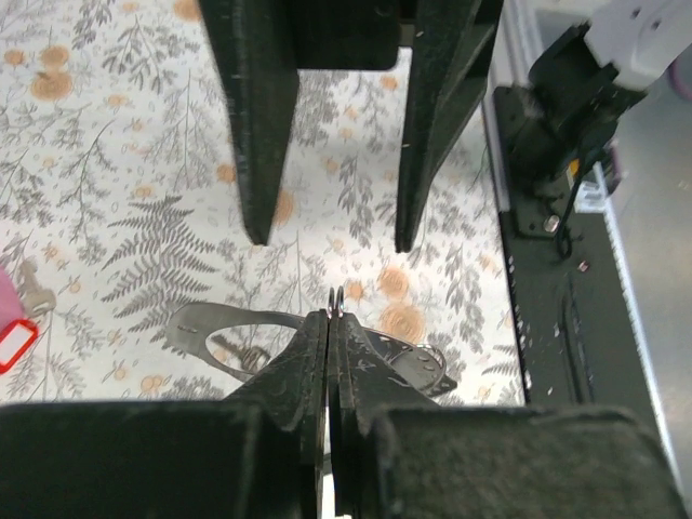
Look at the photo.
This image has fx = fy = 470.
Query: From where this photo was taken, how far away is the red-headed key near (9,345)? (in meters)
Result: 0.368 m
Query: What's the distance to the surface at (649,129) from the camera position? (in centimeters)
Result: 56.8 cm
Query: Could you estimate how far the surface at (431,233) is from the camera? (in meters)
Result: 0.470 m
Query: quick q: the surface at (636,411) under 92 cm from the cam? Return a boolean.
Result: true
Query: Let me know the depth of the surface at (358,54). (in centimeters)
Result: 17.4 cm
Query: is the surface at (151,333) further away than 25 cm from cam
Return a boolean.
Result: true
